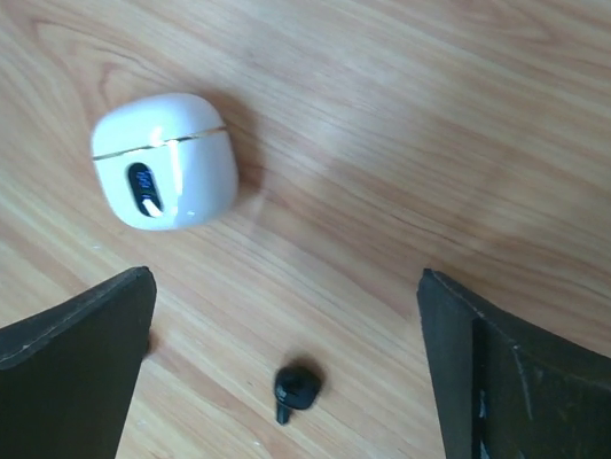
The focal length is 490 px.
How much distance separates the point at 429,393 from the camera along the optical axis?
16.5 centimetres

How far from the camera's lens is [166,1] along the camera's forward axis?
16.3 cm

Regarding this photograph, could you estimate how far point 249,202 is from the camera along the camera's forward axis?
0.174 metres

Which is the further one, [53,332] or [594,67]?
[594,67]

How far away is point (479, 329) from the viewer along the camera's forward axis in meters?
0.096

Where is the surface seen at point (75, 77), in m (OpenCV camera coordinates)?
(-0.092, -0.060, 0.193)

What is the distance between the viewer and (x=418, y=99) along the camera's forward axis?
136 millimetres

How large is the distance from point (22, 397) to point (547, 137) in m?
0.128

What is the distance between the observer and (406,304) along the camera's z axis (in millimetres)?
159

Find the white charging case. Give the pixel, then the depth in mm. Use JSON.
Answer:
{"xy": [165, 162], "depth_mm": 154}

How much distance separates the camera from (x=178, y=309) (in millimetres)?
208

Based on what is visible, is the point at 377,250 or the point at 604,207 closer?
the point at 604,207

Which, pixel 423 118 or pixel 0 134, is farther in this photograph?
pixel 0 134

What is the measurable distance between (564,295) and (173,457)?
0.199 meters

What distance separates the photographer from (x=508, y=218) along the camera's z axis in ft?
0.446

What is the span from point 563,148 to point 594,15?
0.102 feet

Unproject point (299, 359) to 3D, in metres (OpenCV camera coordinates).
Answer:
(-0.002, 0.049, 0.186)

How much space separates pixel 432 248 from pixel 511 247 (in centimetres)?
2.2
